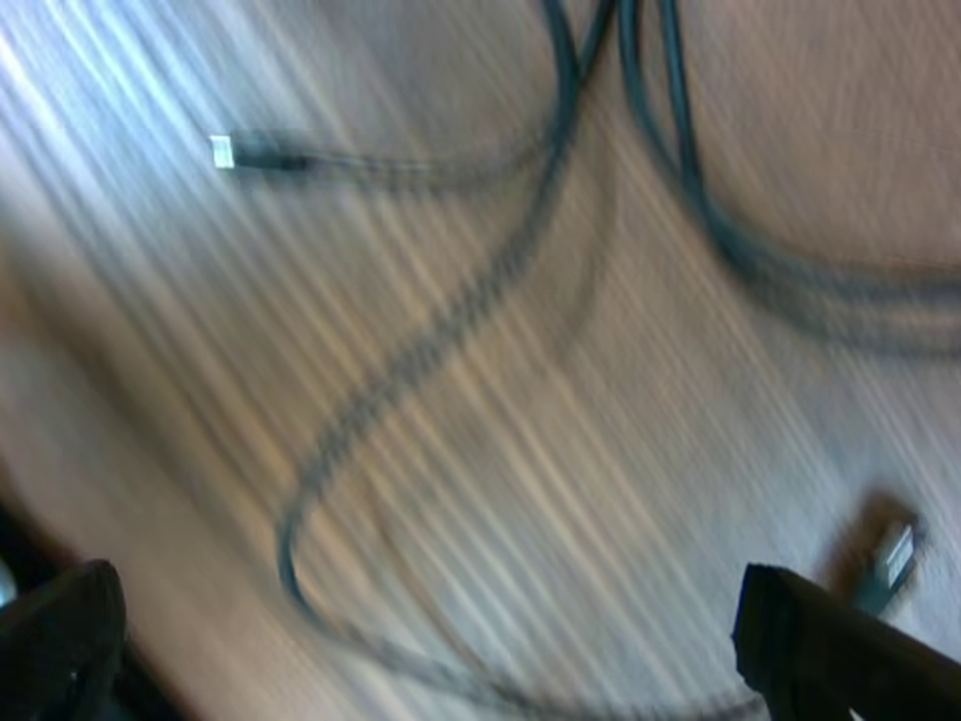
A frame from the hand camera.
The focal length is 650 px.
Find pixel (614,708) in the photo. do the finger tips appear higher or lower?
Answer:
Higher
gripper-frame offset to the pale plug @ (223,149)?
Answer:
Left 62 millimeters, up 49 millimeters and forward 118 millimeters
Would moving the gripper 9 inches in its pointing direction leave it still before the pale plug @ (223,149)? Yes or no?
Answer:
No
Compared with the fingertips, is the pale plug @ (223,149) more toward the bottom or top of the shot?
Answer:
Top
